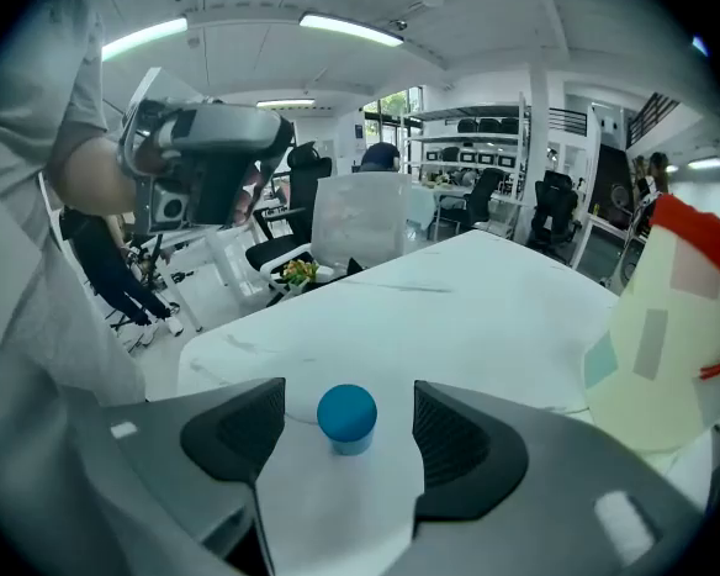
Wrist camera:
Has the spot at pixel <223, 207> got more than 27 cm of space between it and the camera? No.
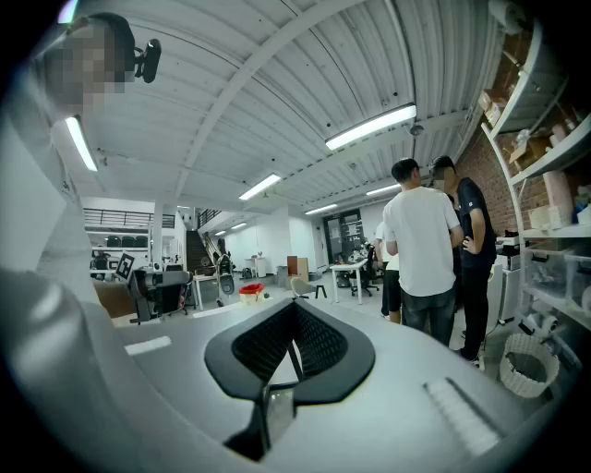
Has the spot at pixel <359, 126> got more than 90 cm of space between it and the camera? Yes.
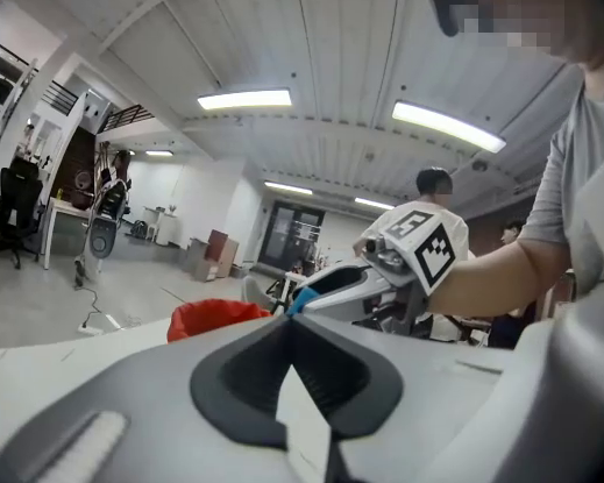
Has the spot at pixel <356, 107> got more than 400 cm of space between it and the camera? No.
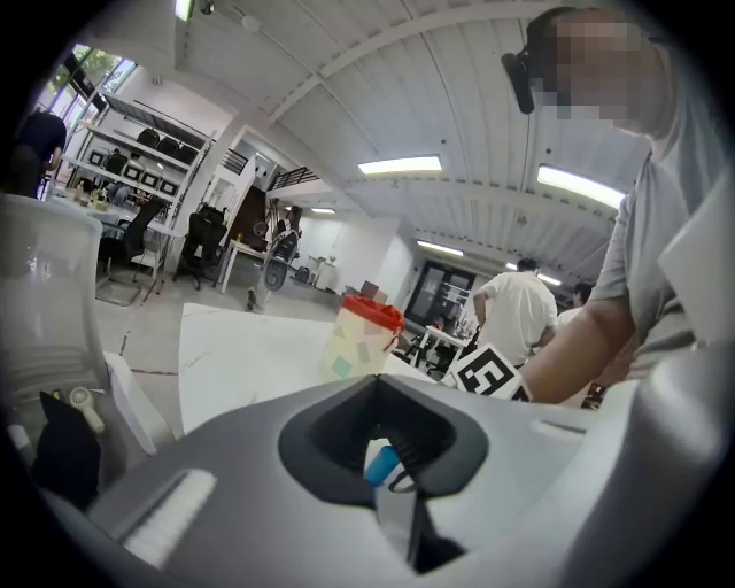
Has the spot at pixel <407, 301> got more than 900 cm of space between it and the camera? No.
